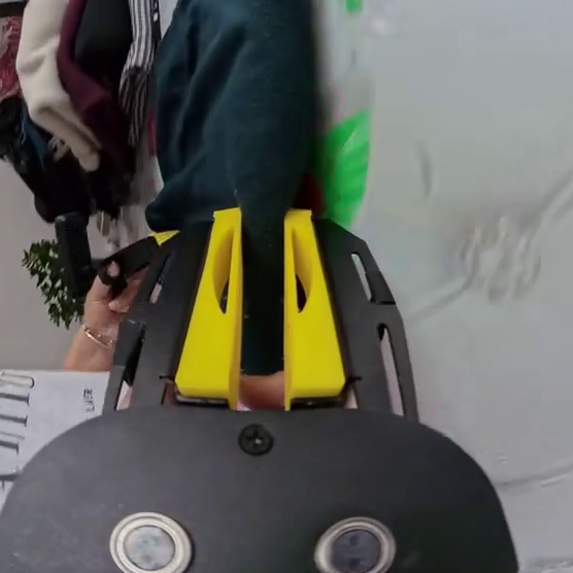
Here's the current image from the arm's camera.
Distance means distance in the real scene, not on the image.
How far do you reckon the spot at column 36, row 301 is from the spot at column 501, row 230? -> 172.7 centimeters
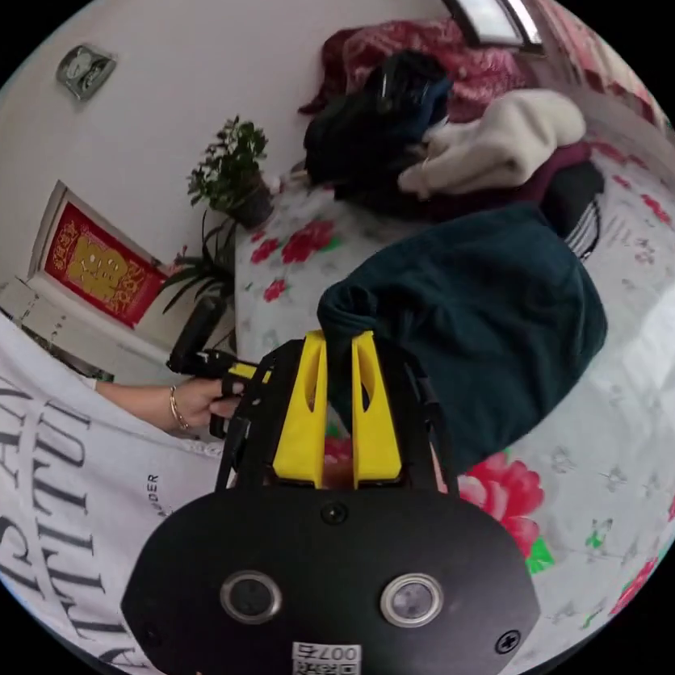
How far do you reckon the spot at column 337, row 253 is from the potted plant located at column 231, row 172? -> 55.0 centimeters
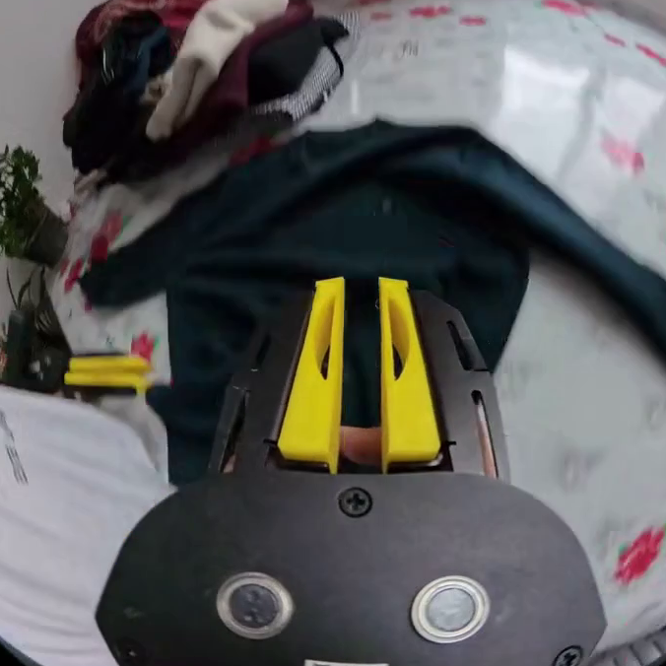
How far do you reckon the spot at column 345, row 102 is from the spot at column 299, row 265? -> 33.2 centimeters
